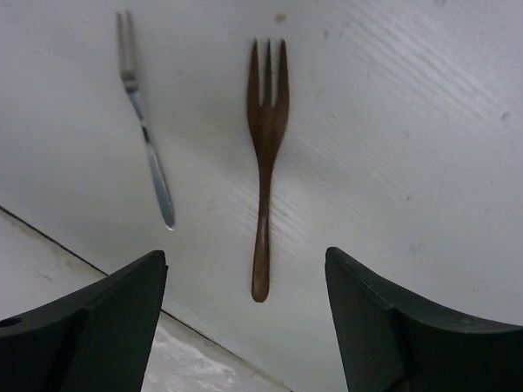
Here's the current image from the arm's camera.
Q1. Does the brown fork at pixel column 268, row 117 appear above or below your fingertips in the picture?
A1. Above.

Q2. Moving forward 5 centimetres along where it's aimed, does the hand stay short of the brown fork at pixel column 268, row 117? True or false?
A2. True.

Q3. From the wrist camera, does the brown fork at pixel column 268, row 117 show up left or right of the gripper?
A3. Right.

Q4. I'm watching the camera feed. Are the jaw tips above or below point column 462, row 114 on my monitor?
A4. Below.

